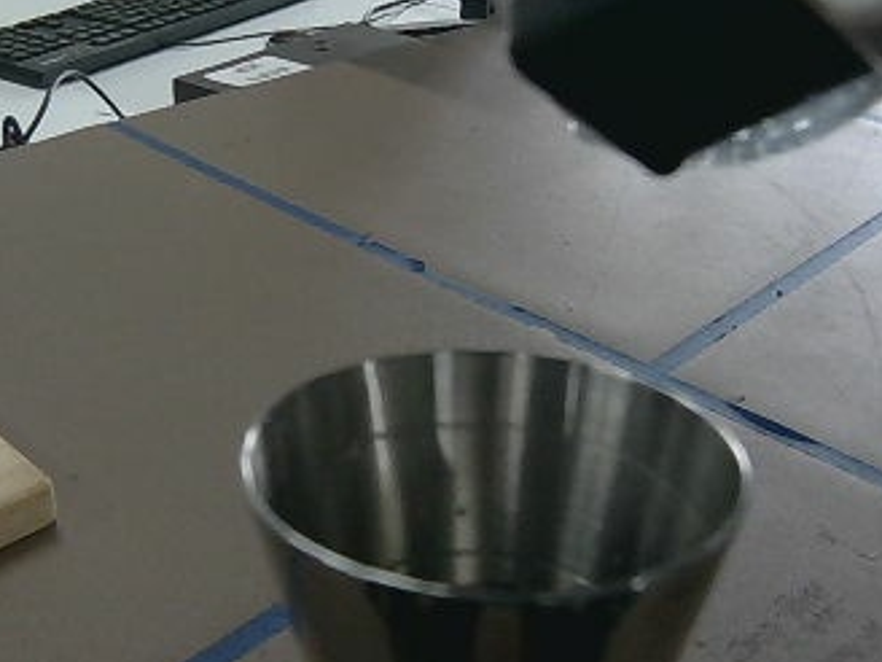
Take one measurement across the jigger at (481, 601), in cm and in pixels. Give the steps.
Actual span ≈ 3.7 cm
Opposite edges: (289, 601), (700, 601)
Apparent span = 700 - 289 = 411 px
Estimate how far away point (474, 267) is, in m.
0.62
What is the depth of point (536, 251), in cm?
64.5
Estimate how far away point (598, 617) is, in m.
0.10
